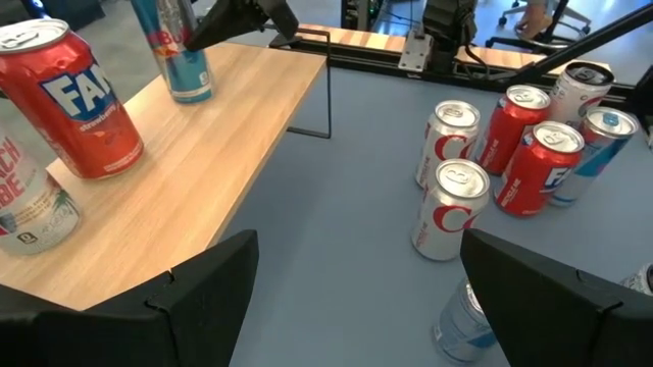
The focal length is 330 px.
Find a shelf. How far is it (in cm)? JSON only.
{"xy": [184, 174], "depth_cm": 30.5}
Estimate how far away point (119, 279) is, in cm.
23.2
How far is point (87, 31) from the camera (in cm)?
261.5
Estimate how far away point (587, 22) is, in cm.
251.8
